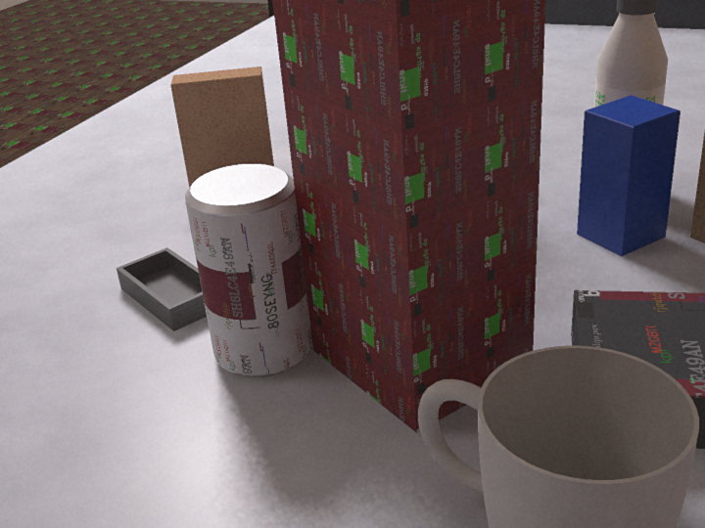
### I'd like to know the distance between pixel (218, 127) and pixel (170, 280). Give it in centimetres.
17

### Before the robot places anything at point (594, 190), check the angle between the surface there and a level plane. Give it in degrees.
90

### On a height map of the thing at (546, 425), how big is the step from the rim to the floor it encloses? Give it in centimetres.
8

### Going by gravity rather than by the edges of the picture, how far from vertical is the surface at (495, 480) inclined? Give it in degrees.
2

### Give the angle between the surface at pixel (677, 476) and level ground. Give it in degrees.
89

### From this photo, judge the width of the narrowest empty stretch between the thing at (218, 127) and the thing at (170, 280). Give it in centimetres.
13

